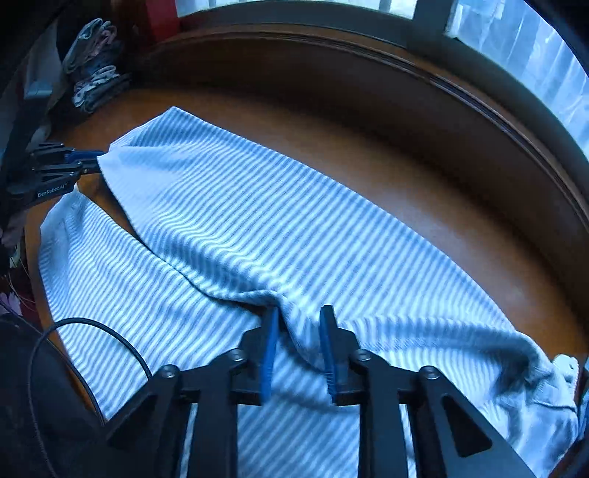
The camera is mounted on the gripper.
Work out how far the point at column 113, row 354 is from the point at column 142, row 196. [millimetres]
I get 134 mm.

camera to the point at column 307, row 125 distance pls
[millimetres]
211 mm or so.

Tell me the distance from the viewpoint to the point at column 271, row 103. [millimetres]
About 231 mm.

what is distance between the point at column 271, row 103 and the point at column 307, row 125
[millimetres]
67 mm or so.

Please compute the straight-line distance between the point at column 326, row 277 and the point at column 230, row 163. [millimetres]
Somewhere around 127 mm.

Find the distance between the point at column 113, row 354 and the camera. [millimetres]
That's 104 mm.

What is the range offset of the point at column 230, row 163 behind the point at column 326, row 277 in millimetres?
Just about 44 mm.

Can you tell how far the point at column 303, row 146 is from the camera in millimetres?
Looks like 195 mm.

